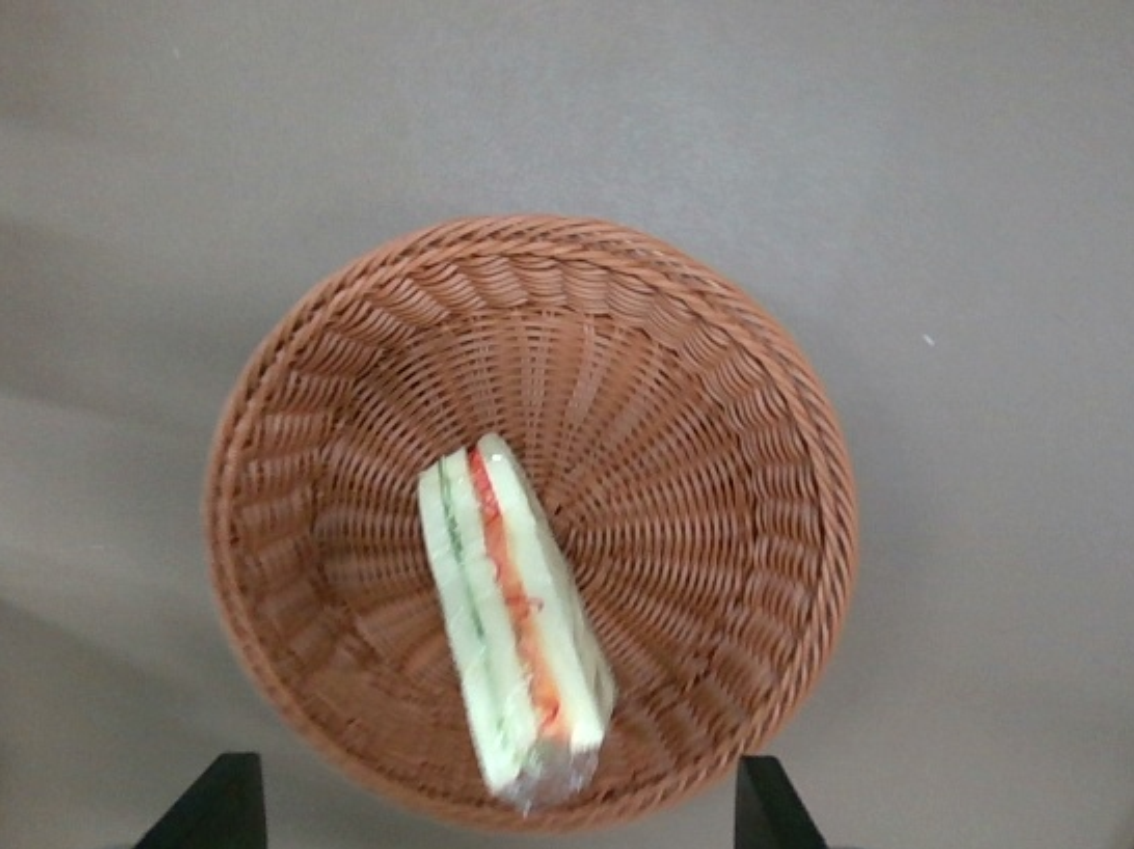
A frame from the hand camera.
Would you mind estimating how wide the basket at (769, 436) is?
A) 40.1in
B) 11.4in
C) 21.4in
B
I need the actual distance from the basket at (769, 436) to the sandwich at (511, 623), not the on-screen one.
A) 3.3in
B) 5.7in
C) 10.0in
B
